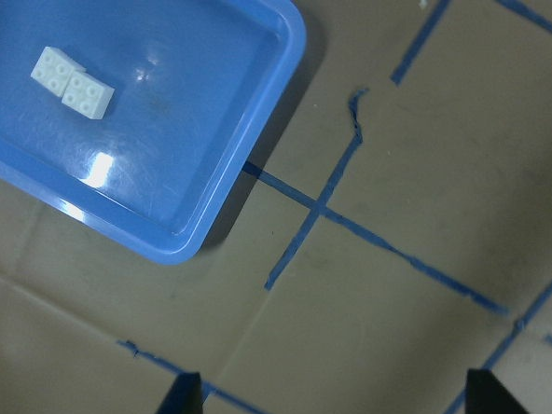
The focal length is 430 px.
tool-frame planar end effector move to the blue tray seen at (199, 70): Left: 10.6 centimeters, up: 17.2 centimeters
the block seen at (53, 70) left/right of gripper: Left
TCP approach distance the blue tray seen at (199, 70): 26.2 centimeters
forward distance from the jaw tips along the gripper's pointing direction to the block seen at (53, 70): 25.3 centimeters
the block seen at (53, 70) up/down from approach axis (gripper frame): Up: 17.1 centimeters
